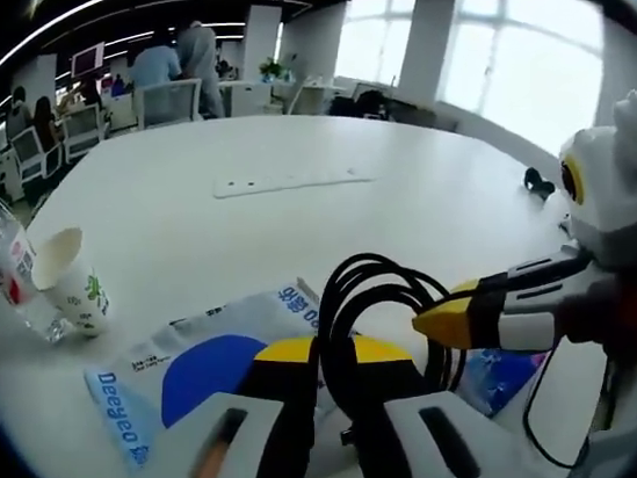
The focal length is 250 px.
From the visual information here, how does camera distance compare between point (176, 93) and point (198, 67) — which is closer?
point (176, 93)

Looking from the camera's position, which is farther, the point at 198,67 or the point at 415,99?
the point at 415,99

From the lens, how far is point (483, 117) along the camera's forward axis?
1.850 metres

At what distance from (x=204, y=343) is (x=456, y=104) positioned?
9.662ft

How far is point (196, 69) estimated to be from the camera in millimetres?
1689

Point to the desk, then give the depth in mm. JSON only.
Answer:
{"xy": [277, 226], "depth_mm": 311}

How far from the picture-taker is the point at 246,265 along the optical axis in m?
0.254

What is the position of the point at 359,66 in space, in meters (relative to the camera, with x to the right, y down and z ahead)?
(0.629, -2.733, 3.182)

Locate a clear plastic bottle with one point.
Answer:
(13, 280)

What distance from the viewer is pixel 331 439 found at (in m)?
0.130

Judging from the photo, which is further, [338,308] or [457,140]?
[457,140]

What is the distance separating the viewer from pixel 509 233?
389 mm

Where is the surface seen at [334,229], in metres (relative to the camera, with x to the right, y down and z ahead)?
(0.021, -0.013, 0.323)

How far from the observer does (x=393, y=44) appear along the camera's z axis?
2.497 meters

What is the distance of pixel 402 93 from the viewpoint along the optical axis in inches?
102.61

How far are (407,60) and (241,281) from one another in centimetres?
330.8

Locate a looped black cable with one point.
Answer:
(382, 296)

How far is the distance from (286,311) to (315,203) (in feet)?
0.667

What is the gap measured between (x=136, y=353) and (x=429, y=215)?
17.31 inches

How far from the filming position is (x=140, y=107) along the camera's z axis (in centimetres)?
107.3
